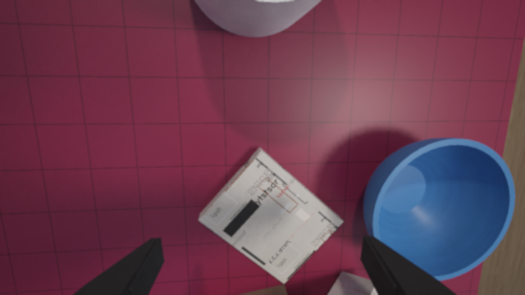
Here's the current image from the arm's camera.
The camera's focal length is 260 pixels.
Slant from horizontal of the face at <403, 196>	0 deg
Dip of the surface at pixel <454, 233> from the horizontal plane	64 deg
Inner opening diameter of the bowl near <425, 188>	3 in
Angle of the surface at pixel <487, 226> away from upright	9 deg
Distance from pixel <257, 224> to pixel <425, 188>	5 in
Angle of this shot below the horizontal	77 deg
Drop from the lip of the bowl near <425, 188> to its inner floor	2 in
